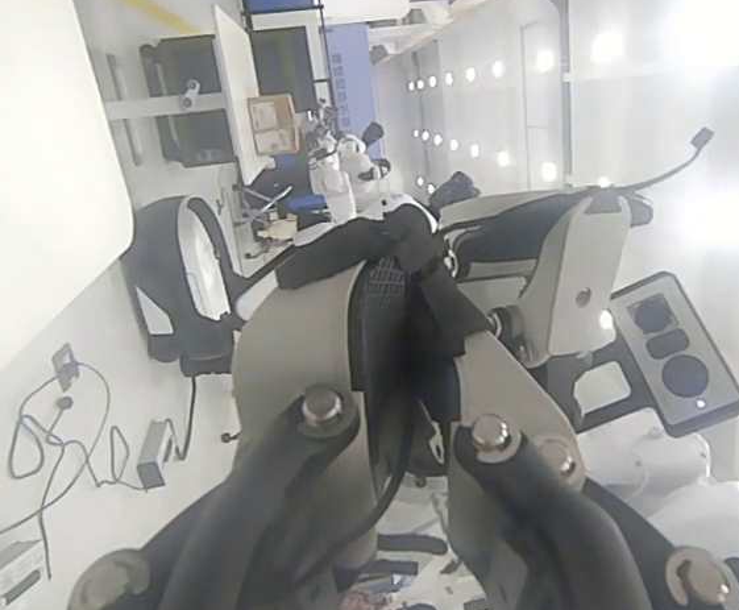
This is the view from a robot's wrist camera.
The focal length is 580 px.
[request] Which one's nearer, point (427, 124) or point (16, 474)?
[reply] Pretty sure it's point (16, 474).
[request] From where this photo was taken, how far away is point (407, 150), in m?
[reply] 6.24 metres from the camera.
[request] nearer the camera? point (123, 318) or point (211, 560)
[reply] Point (211, 560) is nearer.
[request] What's the camera depth reading for point (250, 145), in m?
[reply] 2.28 metres, roughly.
[request] How much distance lies between point (250, 145) and point (123, 318), point to point, in m?
[reply] 0.81 metres
